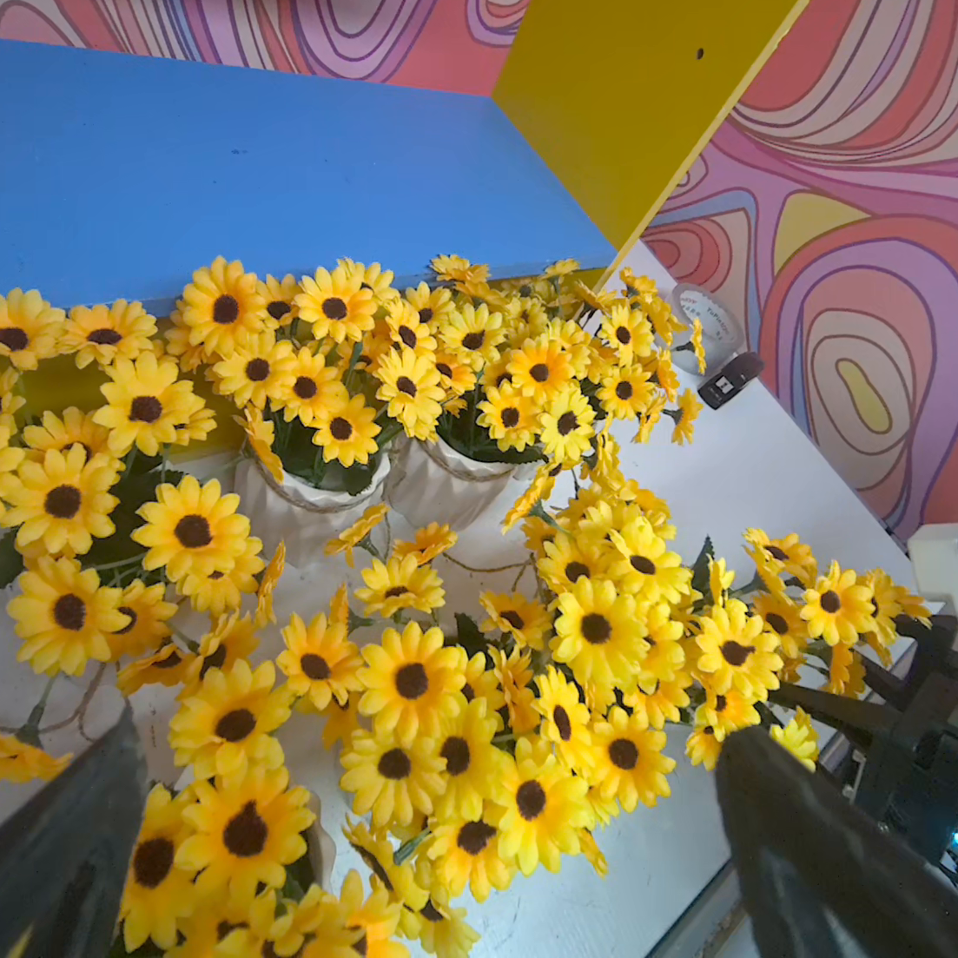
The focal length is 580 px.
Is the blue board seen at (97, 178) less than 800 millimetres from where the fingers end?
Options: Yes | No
Yes

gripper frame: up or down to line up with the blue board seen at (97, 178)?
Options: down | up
up

